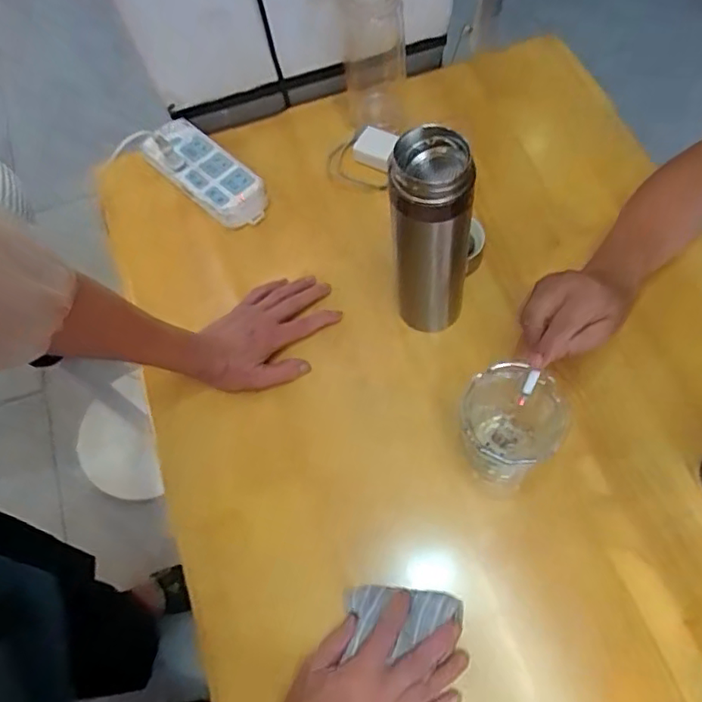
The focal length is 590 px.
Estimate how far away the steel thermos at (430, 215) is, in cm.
58.3
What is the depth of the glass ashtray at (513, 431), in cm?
56.8
